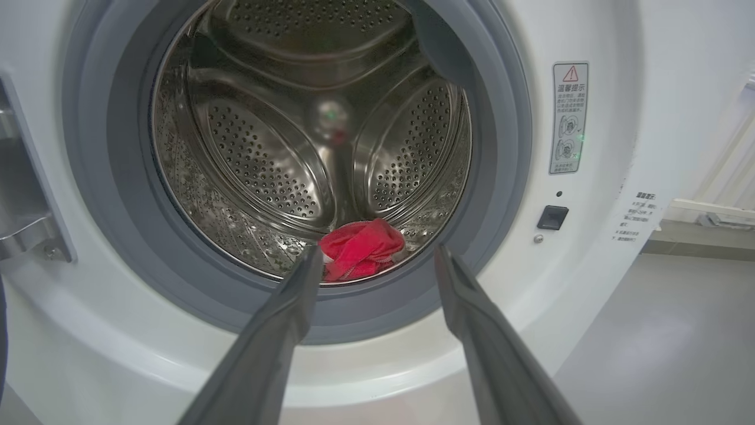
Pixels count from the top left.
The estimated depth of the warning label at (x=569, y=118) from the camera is 20.0 cm.
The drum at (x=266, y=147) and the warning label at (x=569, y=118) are 45.5 cm apart.
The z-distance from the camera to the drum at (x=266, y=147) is 50.7 cm.
